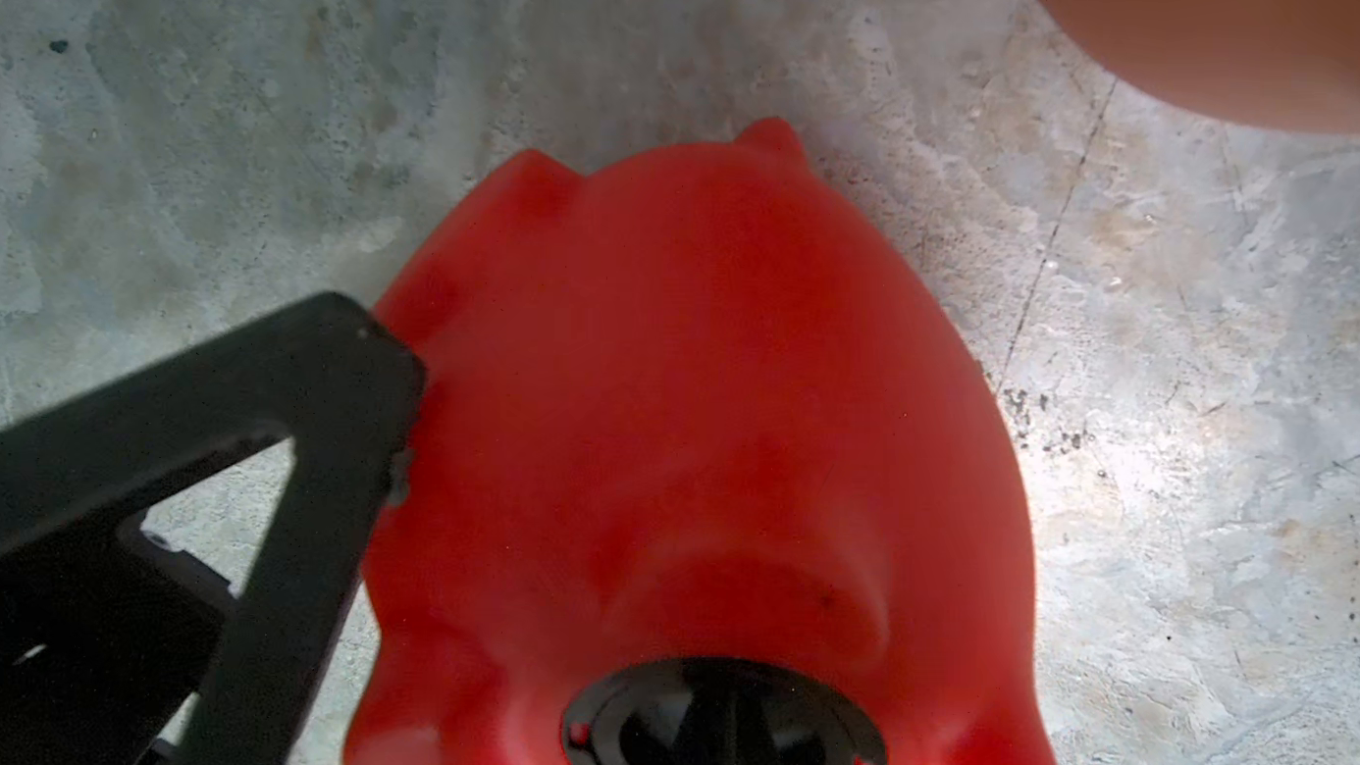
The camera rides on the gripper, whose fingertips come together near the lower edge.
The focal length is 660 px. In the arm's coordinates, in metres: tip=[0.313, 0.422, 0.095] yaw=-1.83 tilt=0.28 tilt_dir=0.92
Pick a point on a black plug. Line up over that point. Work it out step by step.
Black plug: at (823, 753)
Where the gripper would land: (799, 439)
Gap right in the image ≈ 0.015 m
Gap up in the image ≈ 0.006 m (as if seen from straight overhead; perspective puts the point's pixel below the landing spot)
Image right, in the arm's axes = (cos(yaw), sin(yaw)) = (cos(-1.83), sin(-1.83)) = (-0.256, -0.967)
Image up, in the arm's axes = (-sin(yaw), cos(yaw)) = (0.967, -0.256)
Move = gap right × image right + gap up × image up = 0.015 × (-0.256, -0.967) + 0.006 × (0.967, -0.256) = (0.002, -0.016) m
Goal = tip + move = (0.313, 0.422) + (0.002, -0.016) = (0.315, 0.406) m
Length of the move = √(0.002² + (-0.016)²) = 0.016 m
Lined up before the move (within 0.02 m)? 0.016 < 0.02, so yes
